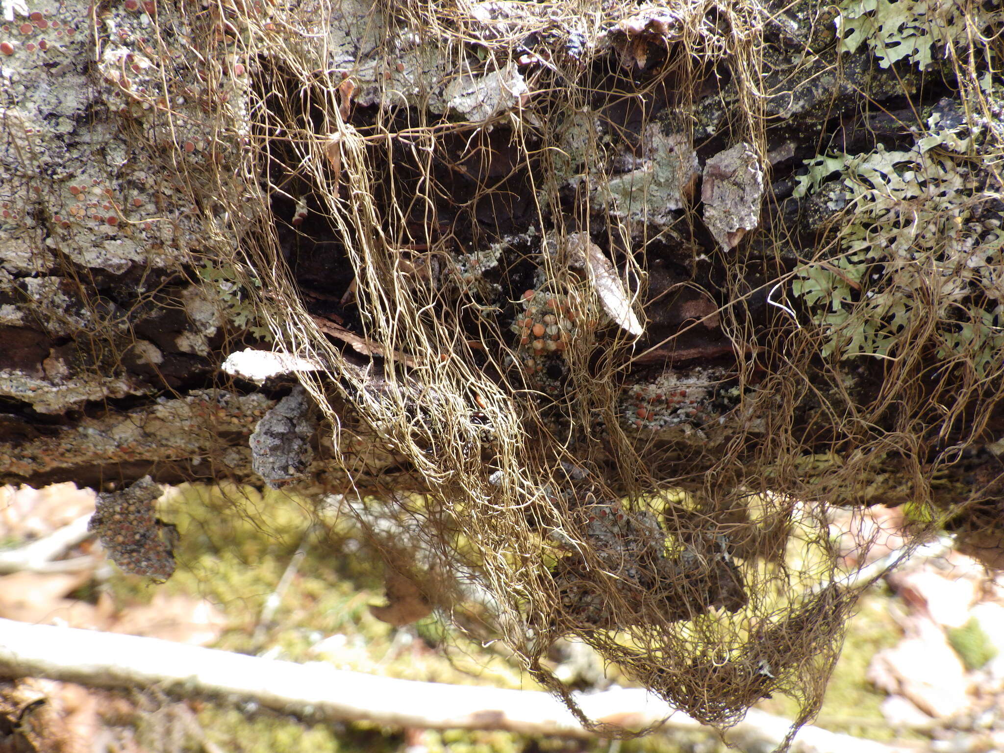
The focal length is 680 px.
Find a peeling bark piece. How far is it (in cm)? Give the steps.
Pixel: (732, 194)
Edges: (726, 250), (738, 143)
Span in pixels = √((738 − 726)² + (250 − 143)²) = 108 px
Physical span ≈ 1.9 cm
Depth = focal length × physical span ÷ span in pixels = 680 × 1.9 ÷ 108 = 12.0 cm
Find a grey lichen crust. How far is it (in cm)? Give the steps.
Pixel: (284, 440)
Edges: (269, 485), (302, 388)
Span in pixels = √((302 − 269)² + (485 − 388)²) = 102 px
Physical span ≈ 2.0 cm
Depth = focal length × physical span ÷ span in pixels = 680 × 2.0 ÷ 102 = 13.3 cm
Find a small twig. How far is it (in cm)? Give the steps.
Pixel: (279, 591)
Edges: (255, 641), (310, 528)
Span in pixels = √((310 − 255)² + (641 − 528)²) = 126 px
Physical span ≈ 3.7 cm
Depth = focal length × physical span ÷ span in pixels = 680 × 3.7 ÷ 126 = 20.0 cm
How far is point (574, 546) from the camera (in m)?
0.138
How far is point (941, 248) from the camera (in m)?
0.114
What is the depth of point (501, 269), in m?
0.126
